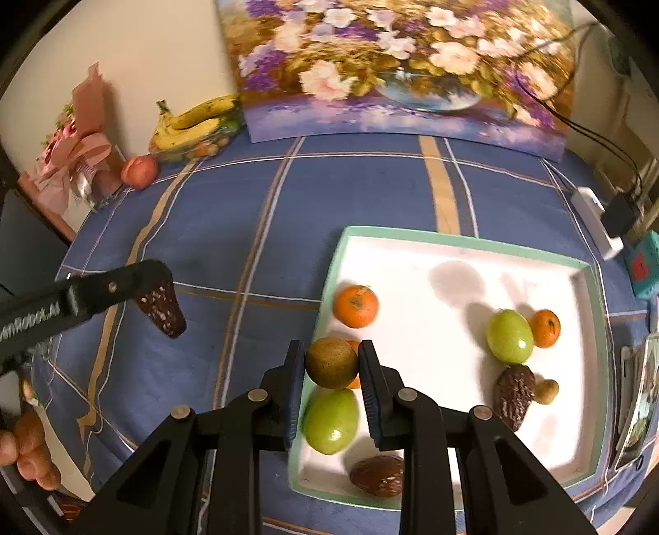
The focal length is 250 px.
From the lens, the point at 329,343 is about 117 mm away.
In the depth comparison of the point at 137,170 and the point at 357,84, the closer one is the point at 357,84.
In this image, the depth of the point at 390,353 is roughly 198 mm.
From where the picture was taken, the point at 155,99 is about 360 mm away.
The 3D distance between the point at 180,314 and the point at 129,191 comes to 537 mm.
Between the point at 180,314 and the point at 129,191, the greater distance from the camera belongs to the point at 129,191.
